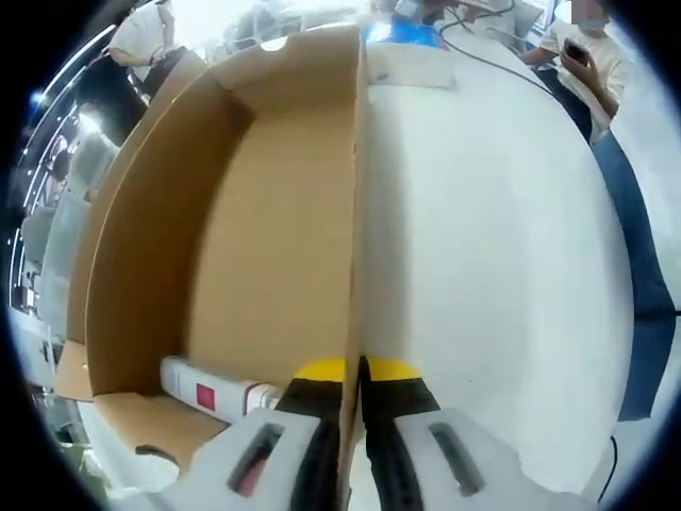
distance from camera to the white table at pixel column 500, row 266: 12.8 cm.
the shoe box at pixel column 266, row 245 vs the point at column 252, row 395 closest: The point at column 252, row 395.
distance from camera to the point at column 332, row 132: 18.0 cm.
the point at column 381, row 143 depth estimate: 17.1 cm.
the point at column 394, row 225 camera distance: 14.7 cm.
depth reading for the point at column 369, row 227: 15.0 cm.
